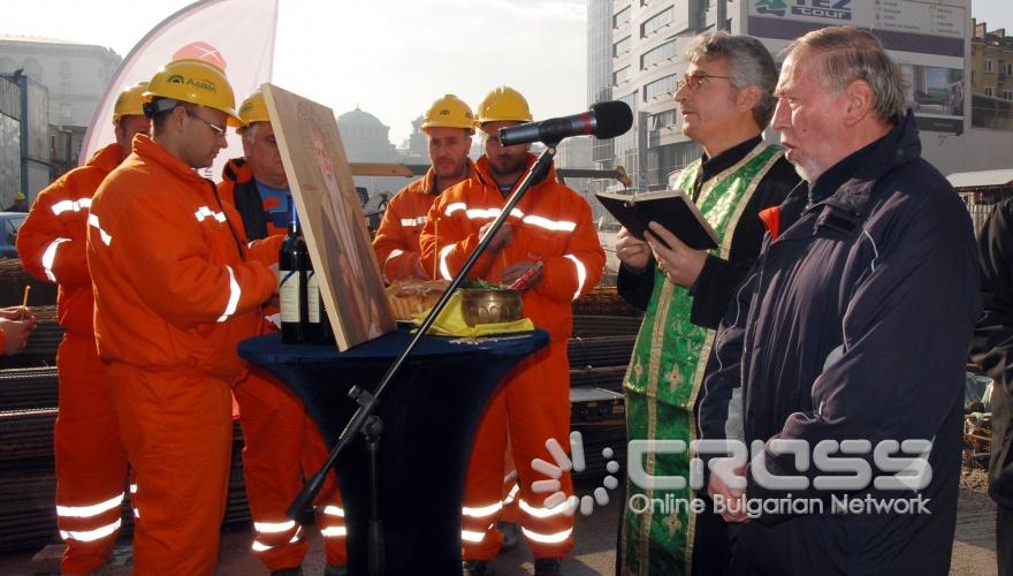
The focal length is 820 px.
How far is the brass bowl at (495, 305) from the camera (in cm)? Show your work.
Edges: (461, 307), (522, 304)
Physical span parallel to the image plane ≈ 20.2 cm
Apparent span = √((522 − 461)² + (307 − 304)²) = 61 px
Distance = focal length × physical span / apparent span = 820 × 20.2 / 61 = 271.5 cm
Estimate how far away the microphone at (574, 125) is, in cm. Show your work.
Edges: (500, 135), (633, 116)
Physical span parallel to the image plane ≈ 39.1 cm
Apparent span = √((633 − 500)² + (135 − 116)²) = 134 px
Distance = focal length × physical span / apparent span = 820 × 39.1 / 134 = 239.3 cm
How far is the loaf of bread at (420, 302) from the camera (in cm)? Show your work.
Edges: (385, 290), (449, 282)
Physical span parallel to the image plane ≈ 24.1 cm
Apparent span = √((449 − 385)² + (290 − 282)²) = 64 px
Distance = focal length × physical span / apparent span = 820 × 24.1 / 64 = 308.8 cm
